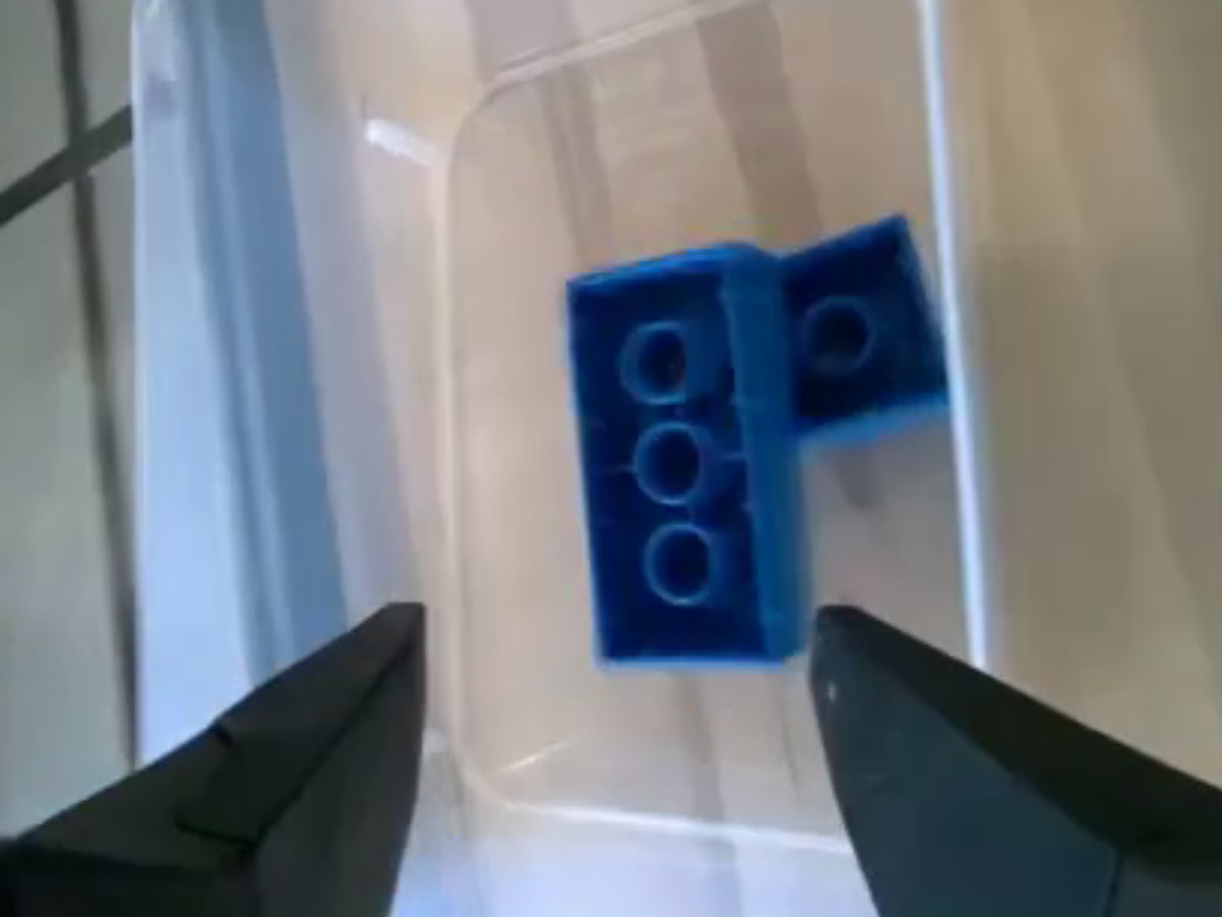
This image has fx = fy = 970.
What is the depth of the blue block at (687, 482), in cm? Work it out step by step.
Physical size ~ 6.5 cm
Endpoints: (674, 255), (699, 662)
Size in the image = sqrt((699 - 674)**2 + (662 - 255)**2) = 408 px
Depth = focal length * physical size / size in the image = 970 * 6.5 / 408 = 15.5 cm
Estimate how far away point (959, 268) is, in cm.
17.2
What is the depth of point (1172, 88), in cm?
15.9
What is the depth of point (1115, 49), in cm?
16.4
